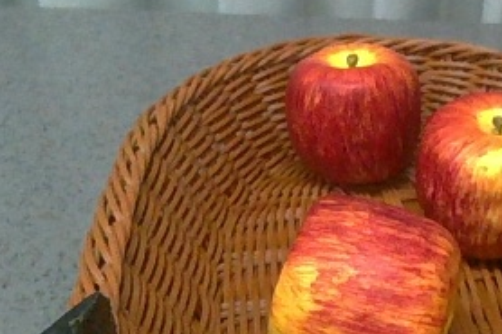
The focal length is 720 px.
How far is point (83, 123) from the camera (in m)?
0.470
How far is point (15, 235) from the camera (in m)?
0.364
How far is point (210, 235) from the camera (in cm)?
33.8
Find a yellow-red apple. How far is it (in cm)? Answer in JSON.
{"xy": [493, 157], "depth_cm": 29.9}
